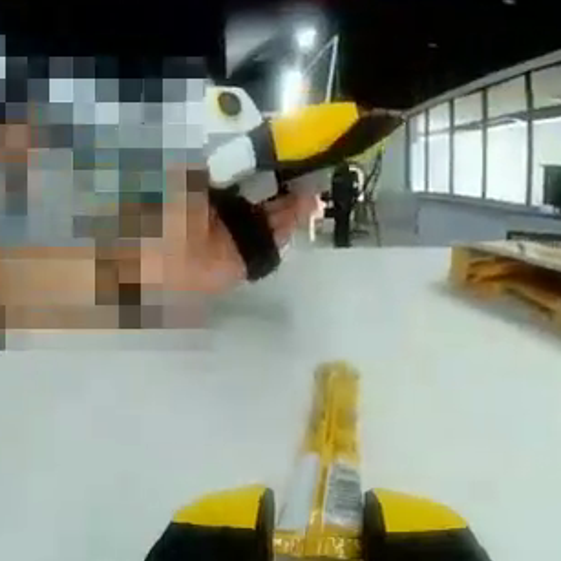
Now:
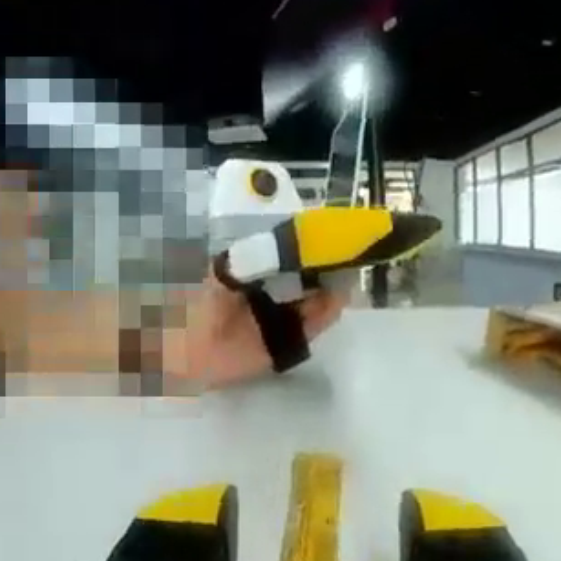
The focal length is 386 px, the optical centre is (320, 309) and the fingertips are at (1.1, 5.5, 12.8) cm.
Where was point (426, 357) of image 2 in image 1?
[394, 287]
